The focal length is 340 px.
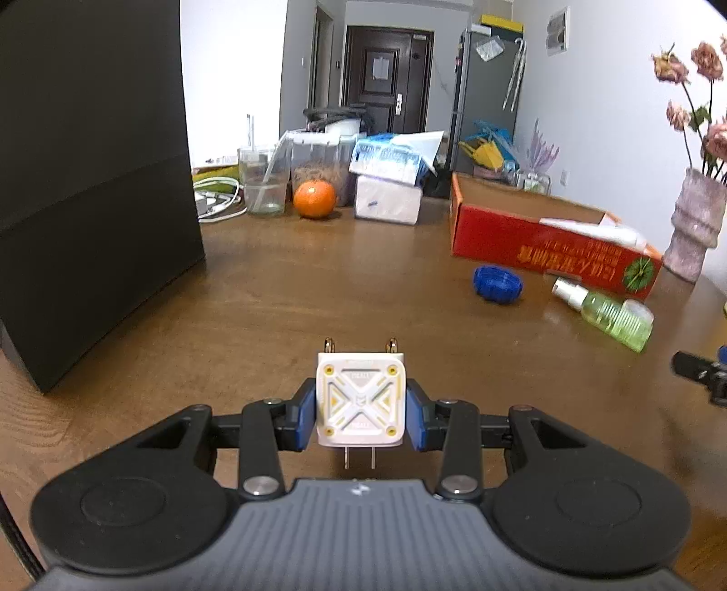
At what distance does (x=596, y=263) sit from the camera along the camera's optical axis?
14.86 inches

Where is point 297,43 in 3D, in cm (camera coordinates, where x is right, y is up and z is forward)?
(-56.4, 227.9, 231.5)

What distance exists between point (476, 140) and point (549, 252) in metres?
2.605

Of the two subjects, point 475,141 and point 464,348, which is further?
point 475,141

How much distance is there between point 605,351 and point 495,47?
311.3 centimetres

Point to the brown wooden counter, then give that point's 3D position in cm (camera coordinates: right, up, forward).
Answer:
(318, 291), at (-4.2, 1.1, 33.1)

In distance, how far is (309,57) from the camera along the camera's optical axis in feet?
8.828

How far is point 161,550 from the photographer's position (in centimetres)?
3.6

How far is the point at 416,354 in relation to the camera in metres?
0.263

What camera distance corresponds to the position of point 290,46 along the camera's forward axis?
217.8 cm

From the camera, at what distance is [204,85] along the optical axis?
2.233m

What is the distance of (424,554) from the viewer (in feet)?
0.136

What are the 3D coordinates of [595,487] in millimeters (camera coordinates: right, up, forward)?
(48, -38, 49)

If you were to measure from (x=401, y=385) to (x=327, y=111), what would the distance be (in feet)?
1.681

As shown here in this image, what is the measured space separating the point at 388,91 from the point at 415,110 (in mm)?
465

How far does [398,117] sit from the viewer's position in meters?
4.206

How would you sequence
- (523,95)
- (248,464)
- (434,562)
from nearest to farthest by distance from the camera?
(434,562), (248,464), (523,95)

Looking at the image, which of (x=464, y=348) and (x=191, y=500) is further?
(x=464, y=348)
